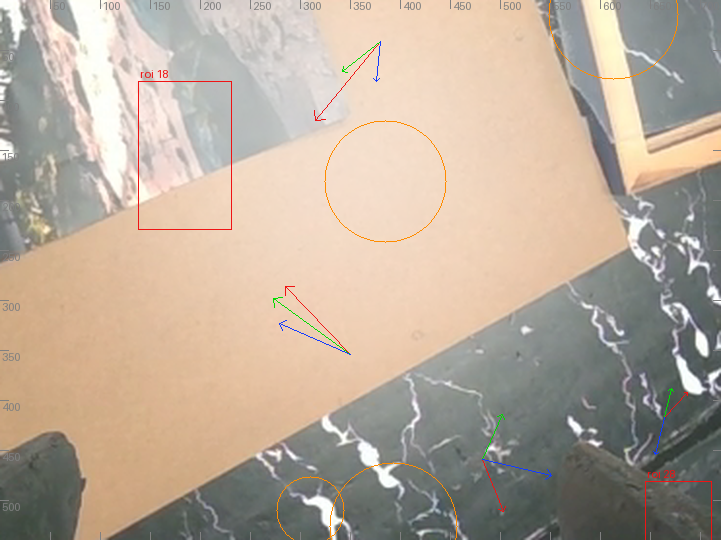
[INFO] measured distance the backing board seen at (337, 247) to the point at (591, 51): 14.8 centimetres.
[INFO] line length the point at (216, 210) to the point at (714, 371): 27.0 centimetres.
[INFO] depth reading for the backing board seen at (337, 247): 37.9 centimetres.
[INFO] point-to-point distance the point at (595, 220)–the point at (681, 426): 12.3 centimetres.
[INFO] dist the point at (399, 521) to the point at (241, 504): 7.9 centimetres.
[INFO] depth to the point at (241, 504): 38.4 centimetres.
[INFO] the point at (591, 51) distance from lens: 39.8 centimetres.
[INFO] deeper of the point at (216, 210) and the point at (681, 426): The point at (681, 426).
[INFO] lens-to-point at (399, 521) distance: 40.5 centimetres.
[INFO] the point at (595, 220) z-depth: 40.9 centimetres.
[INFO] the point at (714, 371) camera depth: 44.1 centimetres.
